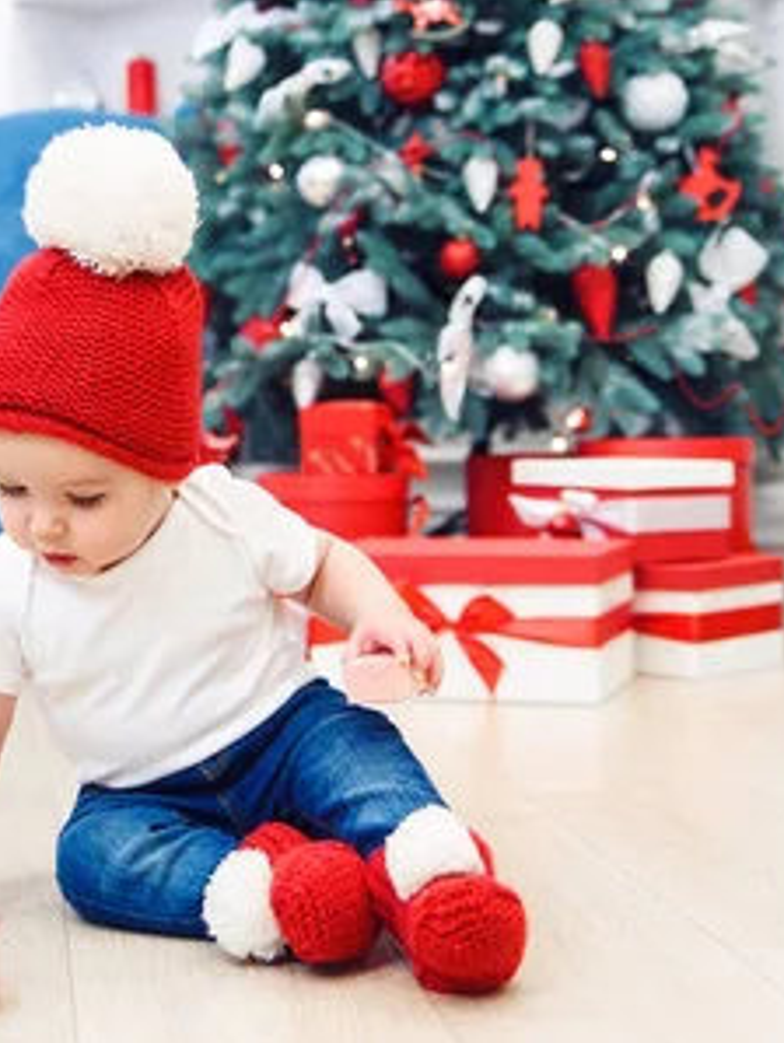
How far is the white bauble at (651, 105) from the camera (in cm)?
293.2
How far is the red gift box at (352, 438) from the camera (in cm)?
270.9
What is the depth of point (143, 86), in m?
4.473
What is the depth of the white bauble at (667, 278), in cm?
289.8
